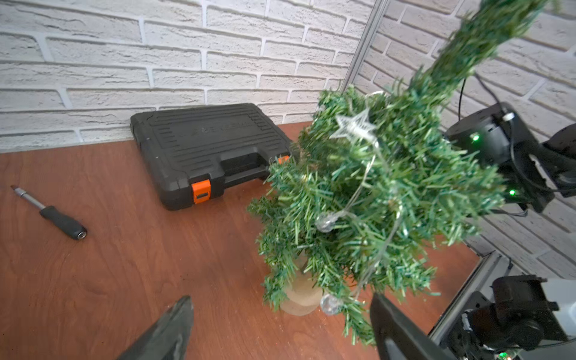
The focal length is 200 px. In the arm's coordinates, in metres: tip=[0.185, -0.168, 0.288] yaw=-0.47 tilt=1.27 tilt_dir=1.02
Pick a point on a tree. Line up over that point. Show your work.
Tree: at (423, 185)
Going straight down, the gripper lands: below the picture
Error right in the picture ≈ 0.102 m
Error up in the picture ≈ 0.074 m
Picture right, in the arm's axes = (cos(yaw), sin(yaw)) = (cos(-0.47), sin(-0.47)) = (0.892, -0.453)
Picture up, in the arm's axes = (-sin(yaw), cos(yaw)) = (0.453, 0.892)
Move = error right * picture right + error up * picture up = 0.102 * (0.892, -0.453) + 0.074 * (0.453, 0.892) = (0.125, 0.020) m
New position = tip + move = (0.185, -0.168) + (0.125, 0.020) = (0.310, -0.148) m
Distance to move = sqrt(0.125^2 + 0.020^2) = 0.127 m
Lined up to begin with (within 0.02 m)? 0.127 >= 0.02, so no
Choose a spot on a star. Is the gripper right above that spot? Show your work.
Star: at (355, 129)
Going straight down, the gripper lands: below the picture
Error right in the picture ≈ 0.047 m
Error up in the picture ≈ 0.102 m
Picture right, in the arm's axes = (cos(yaw), sin(yaw)) = (cos(-0.47), sin(-0.47)) = (0.892, -0.453)
Picture up, in the arm's axes = (-sin(yaw), cos(yaw)) = (0.453, 0.892)
Move = error right * picture right + error up * picture up = 0.047 * (0.892, -0.453) + 0.102 * (0.453, 0.892) = (0.088, 0.070) m
New position = tip + move = (0.185, -0.168) + (0.088, 0.070) = (0.273, -0.098) m
Distance to move = sqrt(0.088^2 + 0.070^2) = 0.112 m
Lined up (within 0.02 m)? 0.112 >= 0.02, so no
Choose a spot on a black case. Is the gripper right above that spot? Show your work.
Black case: at (219, 144)
Going straight down, the gripper lands: below the picture
Error right in the picture ≈ -0.109 m
Error up in the picture ≈ 0.376 m
Picture right, in the arm's axes = (cos(yaw), sin(yaw)) = (cos(-0.47), sin(-0.47)) = (0.892, -0.453)
Picture up, in the arm's axes = (-sin(yaw), cos(yaw)) = (0.453, 0.892)
Move = error right * picture right + error up * picture up = -0.109 * (0.892, -0.453) + 0.376 * (0.453, 0.892) = (0.073, 0.385) m
New position = tip + move = (0.185, -0.168) + (0.073, 0.385) = (0.258, 0.217) m
Distance to move = sqrt(0.073^2 + 0.385^2) = 0.392 m
Lined up (within 0.02 m)? 0.392 >= 0.02, so no
